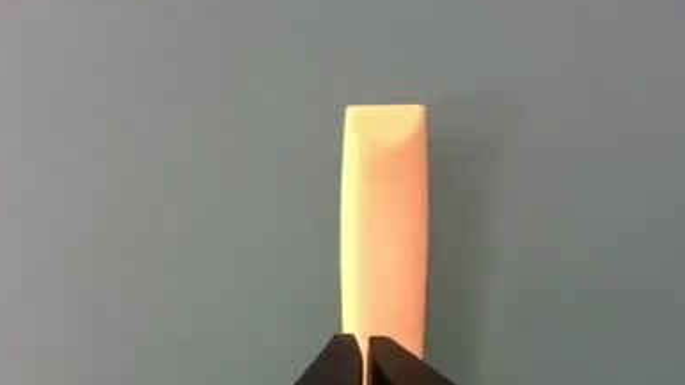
camera-to-pale yellow knife handle @ [385, 128] distance ... 125 millimeters
sideways offset of the pale yellow knife handle @ [385, 128] from fingertips ... right 6 millimeters
Wrist camera up/down from the gripper's centerline toward the pale yellow knife handle @ [385, 128] ... up
